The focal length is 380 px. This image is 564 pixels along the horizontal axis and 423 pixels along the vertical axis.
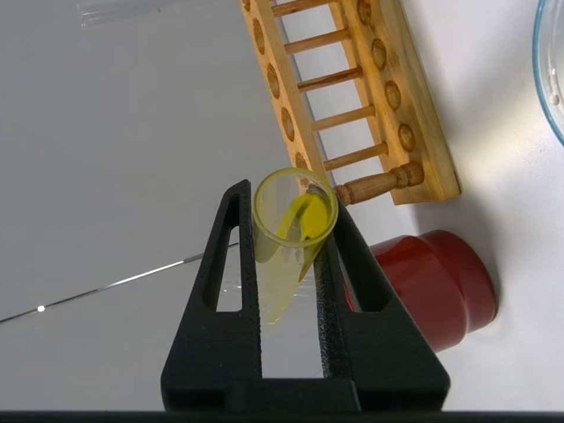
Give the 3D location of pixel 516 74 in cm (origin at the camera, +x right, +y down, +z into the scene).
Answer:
(10.6, -6.3, 18.2)

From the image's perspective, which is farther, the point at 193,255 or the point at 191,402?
the point at 193,255

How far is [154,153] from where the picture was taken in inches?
16.35

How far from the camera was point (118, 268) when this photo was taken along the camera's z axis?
40.4 cm

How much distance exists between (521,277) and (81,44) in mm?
453

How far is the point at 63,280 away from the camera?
390 mm

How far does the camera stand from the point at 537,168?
188mm

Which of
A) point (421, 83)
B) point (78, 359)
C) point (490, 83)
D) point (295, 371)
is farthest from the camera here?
point (295, 371)

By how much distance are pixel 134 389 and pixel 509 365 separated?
0.357 metres

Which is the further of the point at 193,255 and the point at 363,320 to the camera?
the point at 193,255

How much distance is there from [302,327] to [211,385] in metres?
0.399

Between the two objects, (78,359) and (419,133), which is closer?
(419,133)

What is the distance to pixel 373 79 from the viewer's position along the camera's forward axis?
10.69 inches

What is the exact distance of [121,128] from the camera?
40.7cm

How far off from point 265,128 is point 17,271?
1.031ft

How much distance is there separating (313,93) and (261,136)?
0.248 feet

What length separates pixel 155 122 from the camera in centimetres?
41.6

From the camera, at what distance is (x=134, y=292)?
1.336 feet

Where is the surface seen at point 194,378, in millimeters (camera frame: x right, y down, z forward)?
(-16, 30, 68)

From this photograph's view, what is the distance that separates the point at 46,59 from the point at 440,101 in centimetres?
39.7

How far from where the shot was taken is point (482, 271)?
0.245 m

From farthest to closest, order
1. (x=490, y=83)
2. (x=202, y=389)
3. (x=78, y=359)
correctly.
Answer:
(x=78, y=359)
(x=490, y=83)
(x=202, y=389)

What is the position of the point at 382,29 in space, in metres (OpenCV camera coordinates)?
(0.062, -0.115, 0.243)
